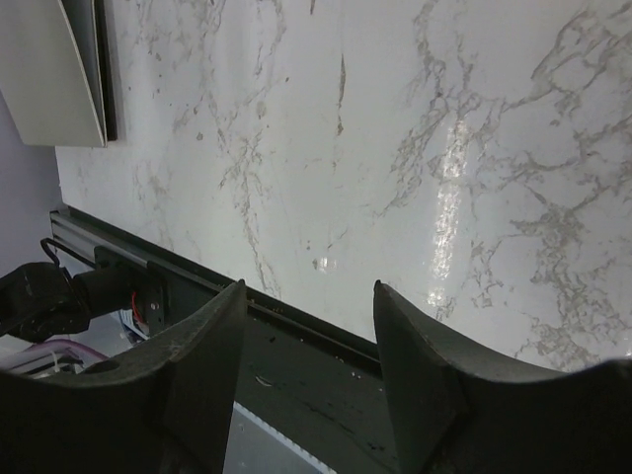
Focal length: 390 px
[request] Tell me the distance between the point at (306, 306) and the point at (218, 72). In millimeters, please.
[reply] roughly 224 millimetres
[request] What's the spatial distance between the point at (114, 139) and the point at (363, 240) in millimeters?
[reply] roughly 385 millimetres
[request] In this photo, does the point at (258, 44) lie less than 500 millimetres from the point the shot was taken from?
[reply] yes
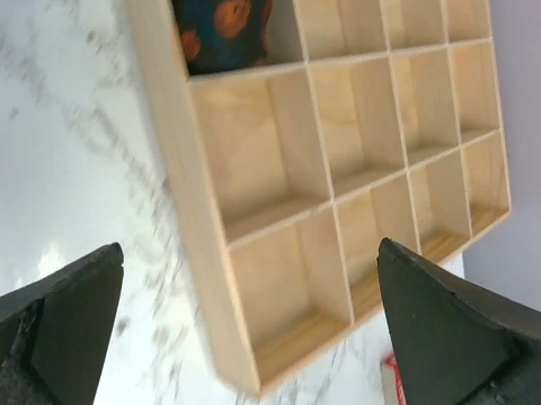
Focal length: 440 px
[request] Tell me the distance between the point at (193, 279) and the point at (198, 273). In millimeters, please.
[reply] roughly 14 millimetres
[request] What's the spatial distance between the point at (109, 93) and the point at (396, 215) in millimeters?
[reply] roughly 292 millimetres
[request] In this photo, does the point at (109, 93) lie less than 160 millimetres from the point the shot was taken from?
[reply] no
